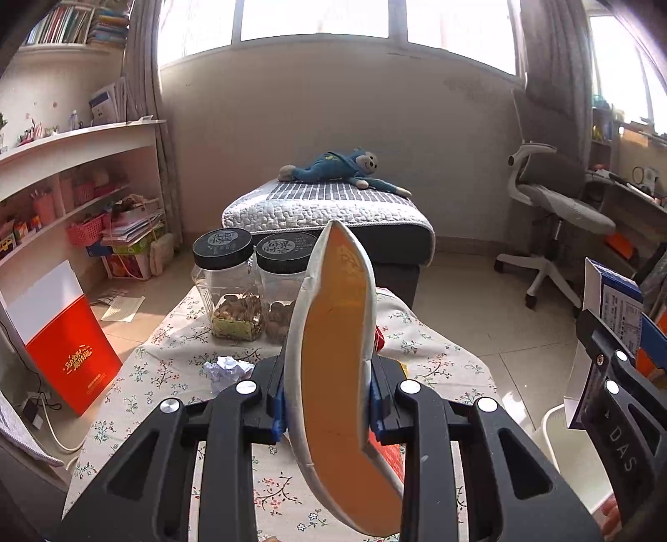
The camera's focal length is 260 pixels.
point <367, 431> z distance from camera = 7.9 centimetres
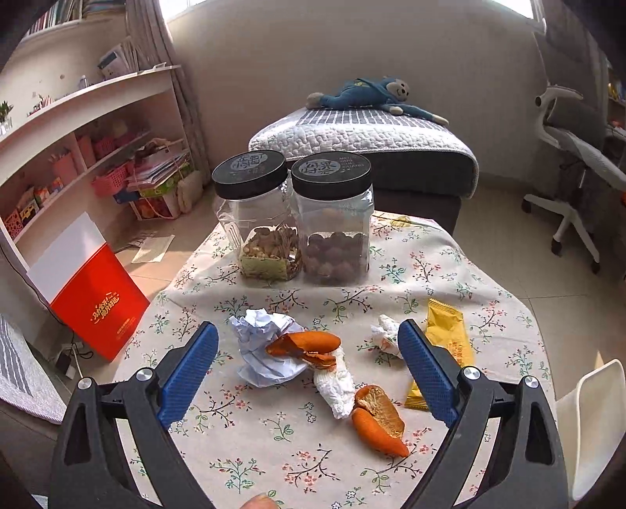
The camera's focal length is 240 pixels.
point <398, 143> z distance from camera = 46.0 centimetres
